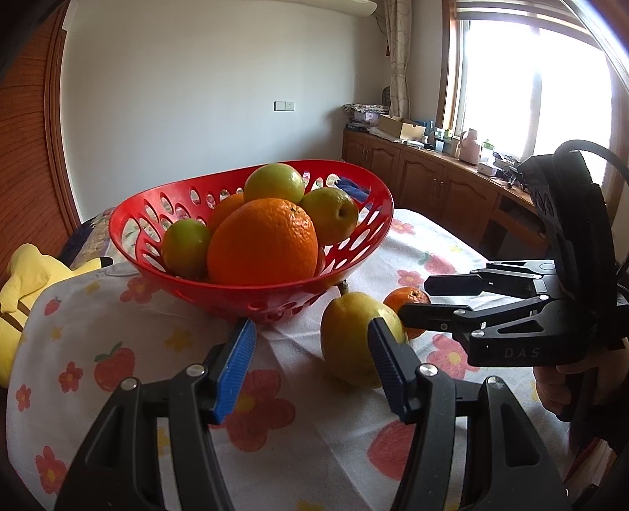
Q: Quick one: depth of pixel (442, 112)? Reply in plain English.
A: Roughly 1.388 meters.
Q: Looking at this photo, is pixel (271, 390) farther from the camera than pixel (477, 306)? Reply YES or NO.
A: NO.
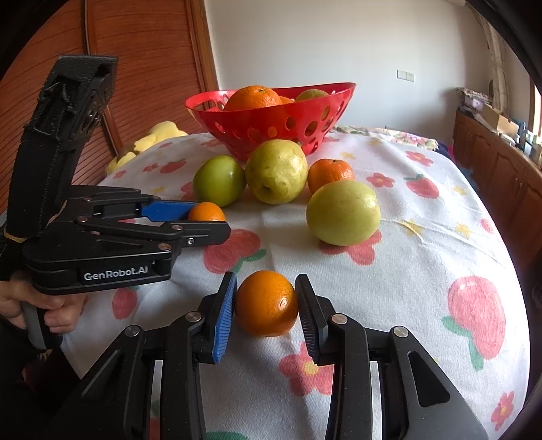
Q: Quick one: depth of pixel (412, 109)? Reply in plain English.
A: Roughly 1.374 meters.
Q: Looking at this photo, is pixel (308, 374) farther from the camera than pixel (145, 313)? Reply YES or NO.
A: NO.
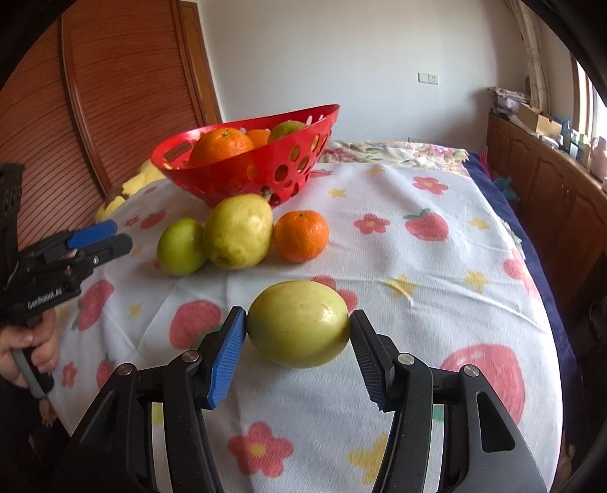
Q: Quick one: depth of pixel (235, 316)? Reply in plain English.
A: Roughly 0.106 meters.
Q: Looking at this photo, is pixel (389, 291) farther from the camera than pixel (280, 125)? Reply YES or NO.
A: NO.
